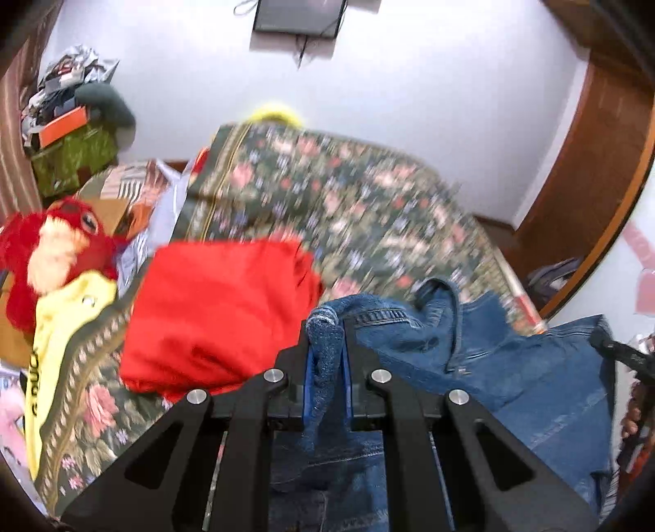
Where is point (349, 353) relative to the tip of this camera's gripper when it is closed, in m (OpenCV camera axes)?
(0.008, -0.003, -0.045)

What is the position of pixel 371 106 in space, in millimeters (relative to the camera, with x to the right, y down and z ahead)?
(227, -849, 1147)

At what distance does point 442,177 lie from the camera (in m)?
1.511

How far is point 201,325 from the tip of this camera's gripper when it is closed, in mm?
159

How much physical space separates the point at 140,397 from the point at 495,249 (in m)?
0.790

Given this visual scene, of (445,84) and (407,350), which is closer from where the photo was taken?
(407,350)

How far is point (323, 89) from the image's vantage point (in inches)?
41.56

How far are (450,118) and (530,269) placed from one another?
1.308 meters

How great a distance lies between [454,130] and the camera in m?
1.260

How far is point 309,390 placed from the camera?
2.76 inches

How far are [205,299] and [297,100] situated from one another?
1.207m

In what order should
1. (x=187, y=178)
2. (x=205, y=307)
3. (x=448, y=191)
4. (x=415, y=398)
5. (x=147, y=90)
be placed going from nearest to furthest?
(x=415, y=398)
(x=205, y=307)
(x=187, y=178)
(x=448, y=191)
(x=147, y=90)

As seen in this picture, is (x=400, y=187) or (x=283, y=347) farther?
(x=400, y=187)

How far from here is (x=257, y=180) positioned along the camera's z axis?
0.433 m

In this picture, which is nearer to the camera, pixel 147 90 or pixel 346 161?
pixel 346 161

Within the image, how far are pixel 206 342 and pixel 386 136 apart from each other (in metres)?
1.418

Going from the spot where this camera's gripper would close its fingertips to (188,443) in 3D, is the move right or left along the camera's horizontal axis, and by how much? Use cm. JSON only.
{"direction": "left", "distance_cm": 3.5}

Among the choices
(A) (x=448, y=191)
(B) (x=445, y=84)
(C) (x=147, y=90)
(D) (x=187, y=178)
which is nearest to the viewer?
(D) (x=187, y=178)

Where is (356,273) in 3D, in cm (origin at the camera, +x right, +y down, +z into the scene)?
(4.2, 1.4, 37.2)

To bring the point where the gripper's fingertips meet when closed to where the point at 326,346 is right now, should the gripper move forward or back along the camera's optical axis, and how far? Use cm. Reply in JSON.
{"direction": "back", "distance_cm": 4.1}

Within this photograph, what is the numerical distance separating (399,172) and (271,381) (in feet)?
2.081

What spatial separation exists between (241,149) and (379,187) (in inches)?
12.42

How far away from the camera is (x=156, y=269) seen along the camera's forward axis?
27.8 cm

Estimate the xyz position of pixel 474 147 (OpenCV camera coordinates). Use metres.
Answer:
(0.973, -0.778, 1.348)

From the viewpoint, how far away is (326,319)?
0.094 m

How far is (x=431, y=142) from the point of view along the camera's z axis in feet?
4.337

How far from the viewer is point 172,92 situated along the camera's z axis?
90.3 centimetres
